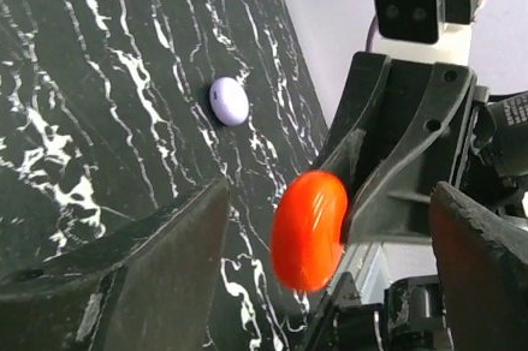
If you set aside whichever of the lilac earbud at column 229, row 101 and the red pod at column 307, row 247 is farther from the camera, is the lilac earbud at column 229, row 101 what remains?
no
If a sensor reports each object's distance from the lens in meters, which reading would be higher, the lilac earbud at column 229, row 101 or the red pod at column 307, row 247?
the lilac earbud
